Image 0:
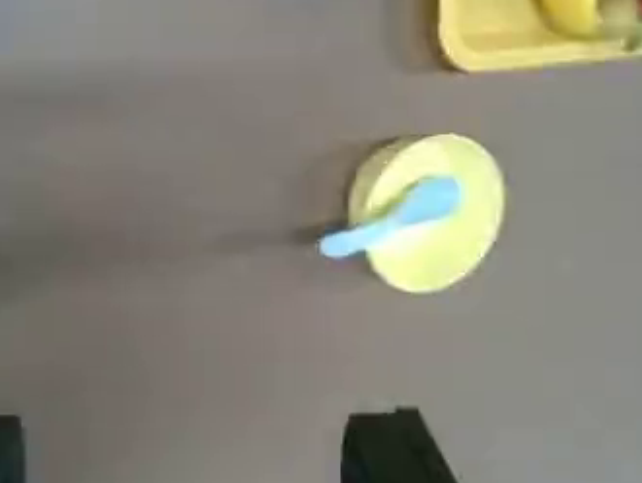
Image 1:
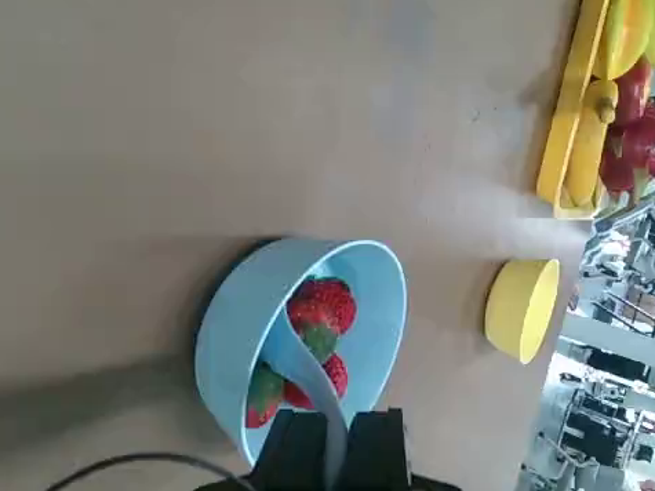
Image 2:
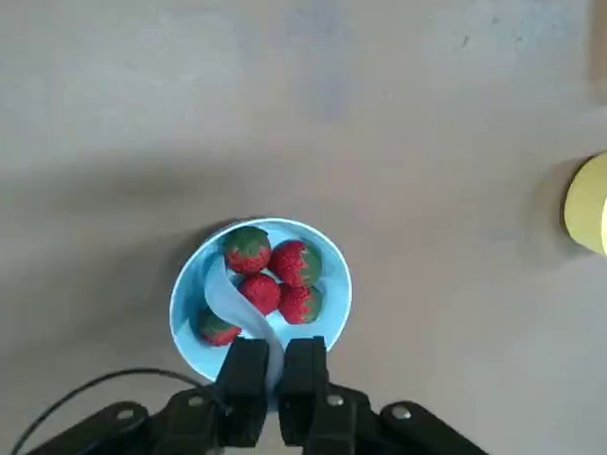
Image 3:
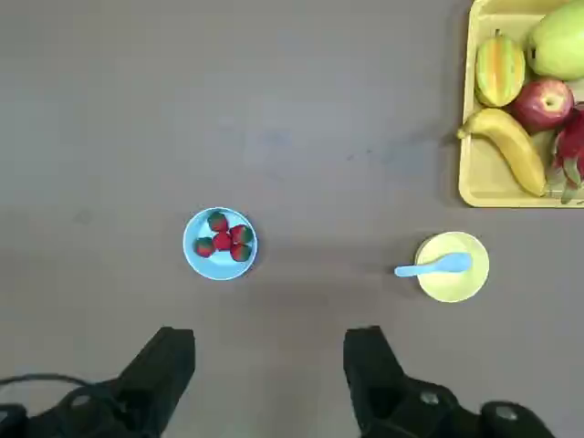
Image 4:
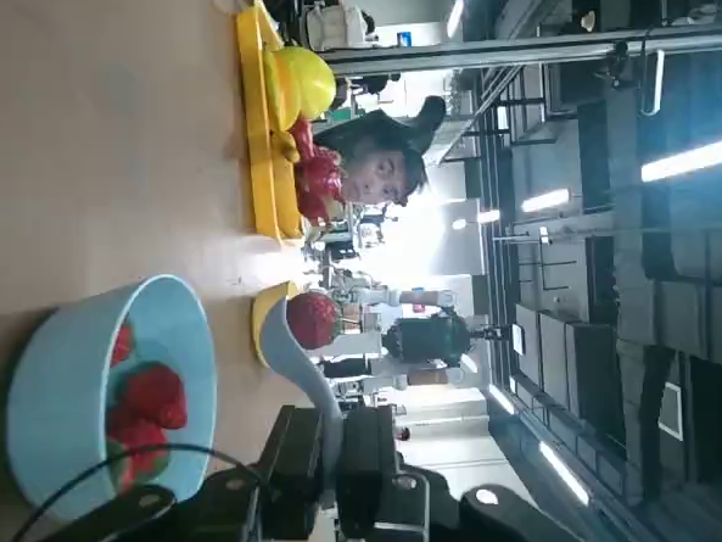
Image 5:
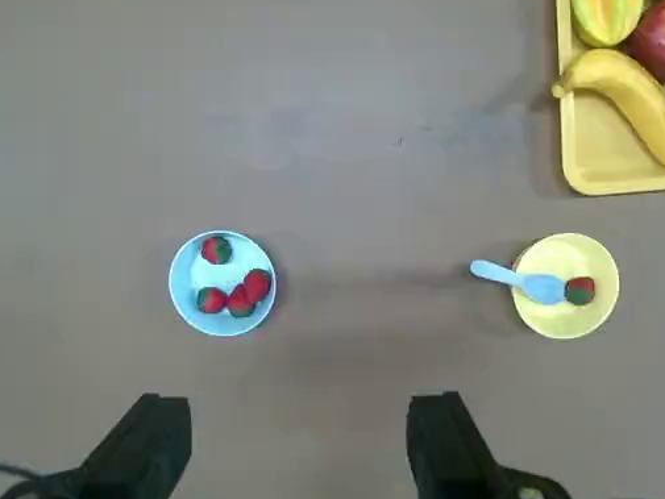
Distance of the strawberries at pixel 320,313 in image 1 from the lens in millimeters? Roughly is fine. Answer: That's 255mm.
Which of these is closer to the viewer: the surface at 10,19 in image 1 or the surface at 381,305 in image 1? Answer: That would be the surface at 10,19 in image 1.
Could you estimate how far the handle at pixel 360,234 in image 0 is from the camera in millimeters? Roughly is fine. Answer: It's 528mm away.
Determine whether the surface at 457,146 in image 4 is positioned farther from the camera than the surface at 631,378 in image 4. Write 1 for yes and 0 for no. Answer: 1
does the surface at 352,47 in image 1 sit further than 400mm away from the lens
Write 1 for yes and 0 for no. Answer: 0
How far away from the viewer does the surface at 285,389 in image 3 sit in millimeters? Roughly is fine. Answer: Close to 652mm.
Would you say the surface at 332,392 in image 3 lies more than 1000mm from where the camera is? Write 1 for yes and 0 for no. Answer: 0
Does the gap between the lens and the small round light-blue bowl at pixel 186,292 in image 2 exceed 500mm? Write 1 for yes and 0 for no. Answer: 0
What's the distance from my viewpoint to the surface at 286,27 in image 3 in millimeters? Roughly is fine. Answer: About 569mm from the camera.
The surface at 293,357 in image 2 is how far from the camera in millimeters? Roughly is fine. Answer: Roughly 133mm.
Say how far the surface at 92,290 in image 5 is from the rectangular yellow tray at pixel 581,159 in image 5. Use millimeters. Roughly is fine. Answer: Approximately 600mm.
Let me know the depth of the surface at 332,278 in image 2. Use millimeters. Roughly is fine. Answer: I'd estimate 277mm.
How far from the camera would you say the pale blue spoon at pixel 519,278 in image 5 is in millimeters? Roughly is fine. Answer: Depth: 561mm.
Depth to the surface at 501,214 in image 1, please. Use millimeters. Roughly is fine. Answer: 520mm, roughly.
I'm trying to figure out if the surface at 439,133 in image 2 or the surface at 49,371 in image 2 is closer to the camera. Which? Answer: The surface at 49,371 in image 2 is nearer the lens.
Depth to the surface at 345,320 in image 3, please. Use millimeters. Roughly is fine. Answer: Close to 634mm.
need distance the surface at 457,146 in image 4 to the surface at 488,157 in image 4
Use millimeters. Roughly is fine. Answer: The distance is about 523mm.
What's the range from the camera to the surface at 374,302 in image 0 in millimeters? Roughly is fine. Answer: About 618mm from the camera.
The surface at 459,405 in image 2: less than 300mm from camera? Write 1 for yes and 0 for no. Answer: 0
